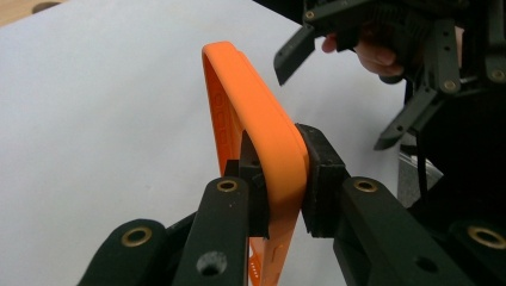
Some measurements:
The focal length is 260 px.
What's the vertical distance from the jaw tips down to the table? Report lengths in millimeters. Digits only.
149
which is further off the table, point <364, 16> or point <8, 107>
point <364, 16>
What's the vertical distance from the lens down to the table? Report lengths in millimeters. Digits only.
236
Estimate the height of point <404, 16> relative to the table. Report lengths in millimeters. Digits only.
172
